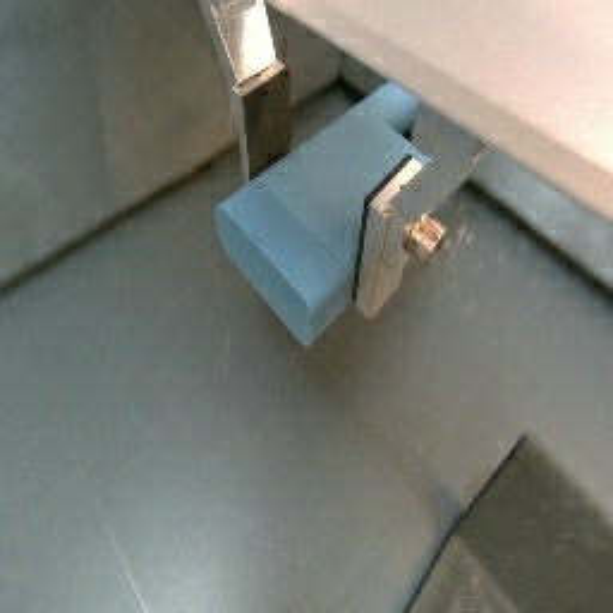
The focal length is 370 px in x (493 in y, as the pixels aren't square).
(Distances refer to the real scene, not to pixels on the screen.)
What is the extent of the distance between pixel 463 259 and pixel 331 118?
127 millimetres

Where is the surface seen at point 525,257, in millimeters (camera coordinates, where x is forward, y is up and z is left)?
(228, 23, -139)

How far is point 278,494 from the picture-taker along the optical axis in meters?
0.16

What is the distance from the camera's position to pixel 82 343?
0.18 metres

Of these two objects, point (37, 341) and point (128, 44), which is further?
point (128, 44)

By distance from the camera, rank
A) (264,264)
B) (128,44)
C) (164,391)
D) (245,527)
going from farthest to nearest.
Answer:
1. (128,44)
2. (164,391)
3. (245,527)
4. (264,264)

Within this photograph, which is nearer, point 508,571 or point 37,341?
point 508,571

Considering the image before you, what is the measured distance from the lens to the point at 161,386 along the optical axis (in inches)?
6.93

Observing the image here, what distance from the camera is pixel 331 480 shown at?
0.16m

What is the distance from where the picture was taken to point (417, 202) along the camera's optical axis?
104 millimetres

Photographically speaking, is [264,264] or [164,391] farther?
[164,391]

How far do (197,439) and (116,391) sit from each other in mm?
43

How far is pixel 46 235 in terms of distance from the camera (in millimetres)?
196

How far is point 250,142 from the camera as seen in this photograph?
0.14 meters

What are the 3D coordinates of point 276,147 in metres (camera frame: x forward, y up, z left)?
(0.151, 0.048, 0.009)

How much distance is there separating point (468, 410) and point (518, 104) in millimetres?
142

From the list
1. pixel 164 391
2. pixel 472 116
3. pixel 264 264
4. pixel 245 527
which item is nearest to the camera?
pixel 472 116

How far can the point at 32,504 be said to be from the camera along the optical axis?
5.89 inches

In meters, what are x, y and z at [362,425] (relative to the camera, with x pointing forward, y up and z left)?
(0.173, -0.041, -0.029)

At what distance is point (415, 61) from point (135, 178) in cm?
18.9

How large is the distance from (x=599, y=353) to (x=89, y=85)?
0.30m

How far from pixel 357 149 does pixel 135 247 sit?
13.6cm

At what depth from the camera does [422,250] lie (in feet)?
0.35
